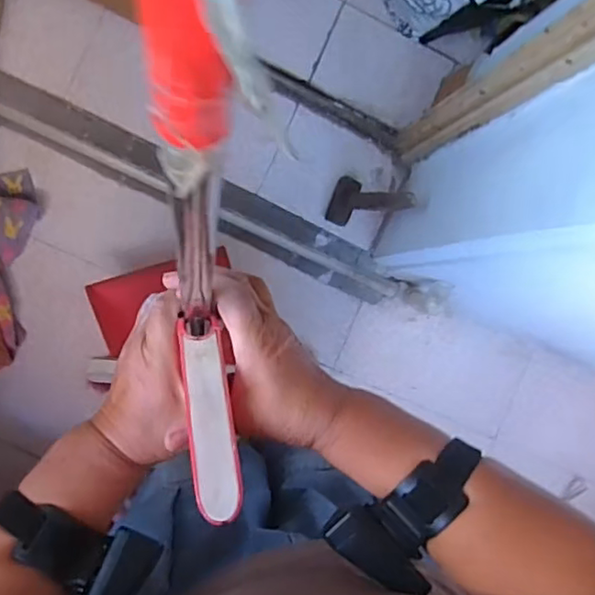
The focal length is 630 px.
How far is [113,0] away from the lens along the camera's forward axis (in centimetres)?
112.4

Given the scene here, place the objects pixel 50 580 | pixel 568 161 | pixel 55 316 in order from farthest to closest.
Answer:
pixel 55 316 > pixel 568 161 > pixel 50 580

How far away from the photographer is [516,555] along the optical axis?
371mm

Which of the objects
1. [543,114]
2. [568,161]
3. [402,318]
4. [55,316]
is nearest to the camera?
[568,161]

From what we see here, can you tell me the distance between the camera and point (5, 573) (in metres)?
0.36

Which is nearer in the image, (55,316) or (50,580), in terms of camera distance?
(50,580)

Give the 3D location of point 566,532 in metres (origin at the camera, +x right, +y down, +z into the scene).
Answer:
(0.157, 0.139, 0.371)

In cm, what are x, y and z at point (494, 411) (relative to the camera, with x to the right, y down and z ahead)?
(43.3, 25.7, 140.5)

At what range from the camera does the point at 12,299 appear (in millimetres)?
1183

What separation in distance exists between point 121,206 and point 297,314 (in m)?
0.42

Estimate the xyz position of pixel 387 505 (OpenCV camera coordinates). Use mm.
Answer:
(56, 134, 398)

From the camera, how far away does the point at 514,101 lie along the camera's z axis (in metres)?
0.88

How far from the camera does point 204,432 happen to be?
37.7 cm

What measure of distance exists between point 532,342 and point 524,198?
72.0 cm

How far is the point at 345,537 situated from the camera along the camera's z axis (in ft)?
1.28

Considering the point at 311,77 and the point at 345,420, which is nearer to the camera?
the point at 345,420

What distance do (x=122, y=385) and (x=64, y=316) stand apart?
0.87 m

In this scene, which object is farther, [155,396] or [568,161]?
[568,161]

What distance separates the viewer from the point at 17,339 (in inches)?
46.88

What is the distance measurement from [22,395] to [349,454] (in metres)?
0.99

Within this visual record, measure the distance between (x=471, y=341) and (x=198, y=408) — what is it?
1.10 metres

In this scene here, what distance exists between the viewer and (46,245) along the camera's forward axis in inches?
47.41

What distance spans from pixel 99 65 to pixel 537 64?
0.83 meters
